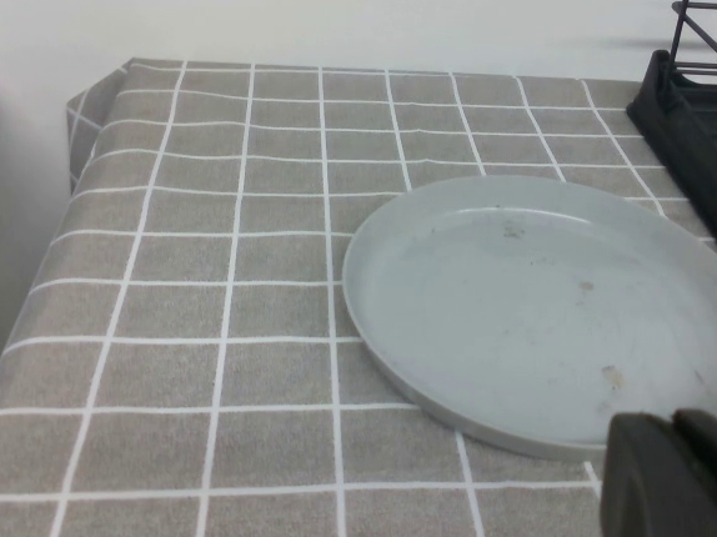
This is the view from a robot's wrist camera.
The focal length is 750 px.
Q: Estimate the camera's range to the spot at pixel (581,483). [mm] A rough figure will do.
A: about 293 millimeters
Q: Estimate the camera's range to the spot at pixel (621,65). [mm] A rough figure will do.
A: about 577 millimeters
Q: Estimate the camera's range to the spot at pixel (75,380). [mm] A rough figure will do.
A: about 324 millimeters
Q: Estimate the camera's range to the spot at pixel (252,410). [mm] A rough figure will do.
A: about 315 millimeters
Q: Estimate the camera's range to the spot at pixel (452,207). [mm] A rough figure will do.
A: about 438 millimeters
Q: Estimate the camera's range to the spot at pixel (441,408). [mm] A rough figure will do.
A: about 306 millimeters
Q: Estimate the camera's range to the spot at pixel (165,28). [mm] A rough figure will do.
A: about 547 millimeters
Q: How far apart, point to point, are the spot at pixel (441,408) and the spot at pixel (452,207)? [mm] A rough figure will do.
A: about 162 millimeters
